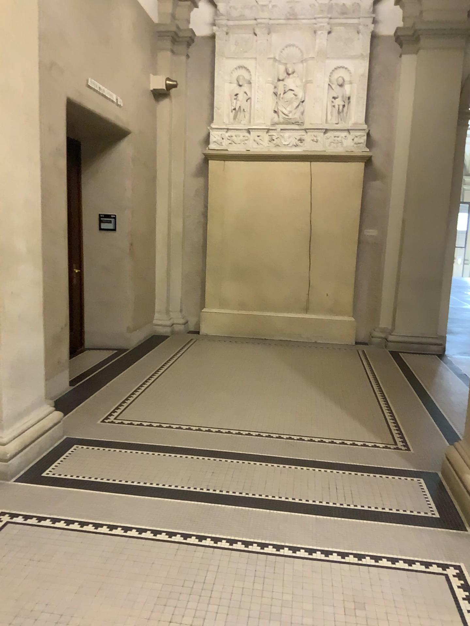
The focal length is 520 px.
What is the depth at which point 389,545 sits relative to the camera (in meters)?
2.65

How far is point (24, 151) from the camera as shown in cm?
323

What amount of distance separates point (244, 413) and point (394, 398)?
4.89 ft

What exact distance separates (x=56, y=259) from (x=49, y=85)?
4.67 feet

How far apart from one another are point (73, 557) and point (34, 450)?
119 cm

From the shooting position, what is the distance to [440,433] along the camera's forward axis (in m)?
4.20

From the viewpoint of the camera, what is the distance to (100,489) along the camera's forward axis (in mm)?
3133

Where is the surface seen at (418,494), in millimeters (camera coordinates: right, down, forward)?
(1137, 1159, 3215)

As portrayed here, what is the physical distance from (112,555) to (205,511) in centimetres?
60

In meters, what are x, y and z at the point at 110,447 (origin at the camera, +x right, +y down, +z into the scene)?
(-0.88, 1.01, 3.73)

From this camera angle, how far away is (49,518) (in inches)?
110

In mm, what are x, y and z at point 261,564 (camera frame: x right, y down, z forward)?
(131, 1214, 2445)

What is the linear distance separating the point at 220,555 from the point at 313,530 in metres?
0.55

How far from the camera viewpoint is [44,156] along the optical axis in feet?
13.8

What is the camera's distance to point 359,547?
8.58 feet

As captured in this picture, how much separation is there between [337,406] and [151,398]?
5.59 feet

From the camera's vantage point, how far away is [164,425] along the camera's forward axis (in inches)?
165

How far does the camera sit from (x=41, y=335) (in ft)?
12.9
